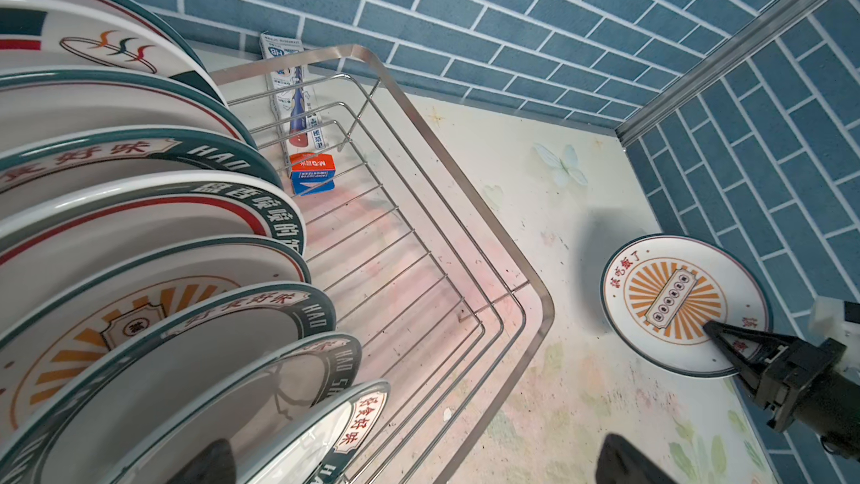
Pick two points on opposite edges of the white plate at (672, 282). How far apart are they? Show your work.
Real span ~ 16.8 cm
Edges: (640, 354), (725, 251)
Span in pixels = sqrt((725 - 640)**2 + (354 - 251)**2) = 134 px
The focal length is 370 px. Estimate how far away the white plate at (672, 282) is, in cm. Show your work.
Depth = focal length * real span / span in pixels = 370 * 16.8 / 134 = 46.4 cm
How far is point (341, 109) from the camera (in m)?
0.47
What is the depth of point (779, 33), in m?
0.61
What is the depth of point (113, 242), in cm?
16.2
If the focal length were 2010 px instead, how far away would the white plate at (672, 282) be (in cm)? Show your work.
Depth = focal length * real span / span in pixels = 2010 * 16.8 / 134 = 252.0 cm
